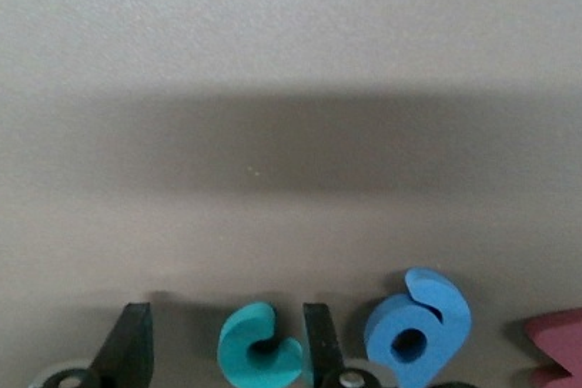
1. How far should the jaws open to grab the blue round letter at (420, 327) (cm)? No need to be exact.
3
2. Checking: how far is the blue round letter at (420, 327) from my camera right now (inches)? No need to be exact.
6
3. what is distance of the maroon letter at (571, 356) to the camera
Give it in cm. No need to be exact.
16
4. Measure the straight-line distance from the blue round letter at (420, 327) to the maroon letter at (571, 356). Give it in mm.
46
